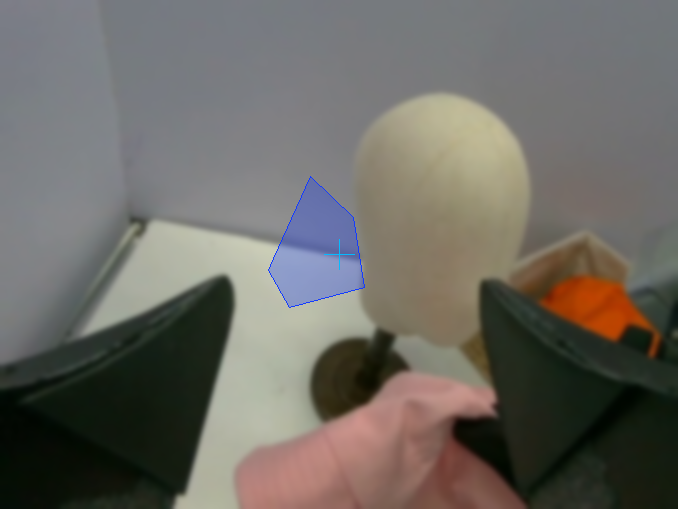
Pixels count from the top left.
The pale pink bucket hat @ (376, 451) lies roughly 12.6 centimeters from the fingertips.
